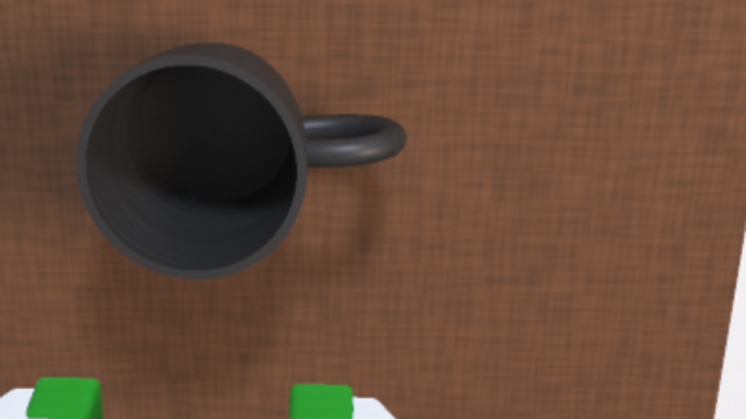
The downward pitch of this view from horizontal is 73 degrees.
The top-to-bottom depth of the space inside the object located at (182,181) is 6.8 cm.
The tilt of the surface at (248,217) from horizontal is 85 degrees.
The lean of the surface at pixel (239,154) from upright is 90 degrees.
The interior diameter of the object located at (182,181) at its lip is 7.1 cm.
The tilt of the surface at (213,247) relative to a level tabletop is 88 degrees.
